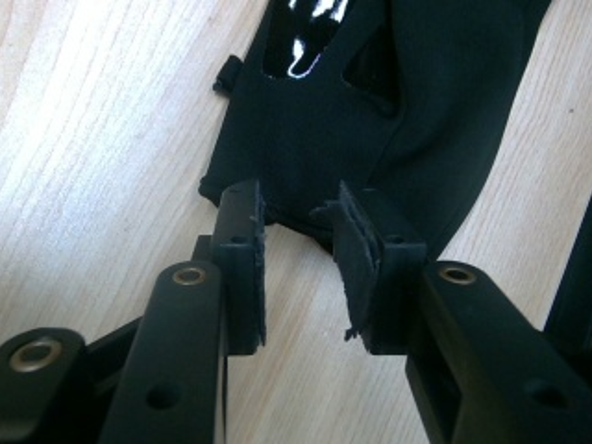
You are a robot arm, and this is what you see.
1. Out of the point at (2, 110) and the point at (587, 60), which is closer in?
the point at (2, 110)
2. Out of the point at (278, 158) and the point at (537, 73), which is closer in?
the point at (278, 158)
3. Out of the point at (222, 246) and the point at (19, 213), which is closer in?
the point at (222, 246)
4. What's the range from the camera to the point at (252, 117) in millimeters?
135 mm
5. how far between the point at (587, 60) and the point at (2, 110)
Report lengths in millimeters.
224 mm
